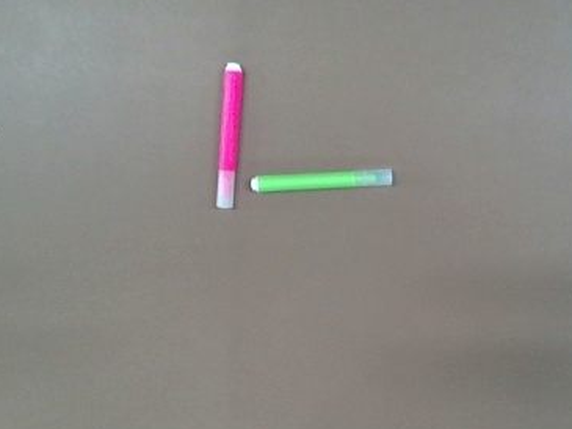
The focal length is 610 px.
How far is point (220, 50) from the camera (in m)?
0.554
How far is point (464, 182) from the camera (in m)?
0.580
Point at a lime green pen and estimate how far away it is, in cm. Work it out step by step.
Location: (358, 179)
Endpoints: (249, 184), (392, 177)
Span in pixels = √((392 - 249)² + (184 - 177)²) = 143 px
True span ≈ 13.5 cm
Distance from the camera = focal length × true span / span in pixels = 610 × 13.5 / 143 = 57.6 cm
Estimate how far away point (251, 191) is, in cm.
58.0
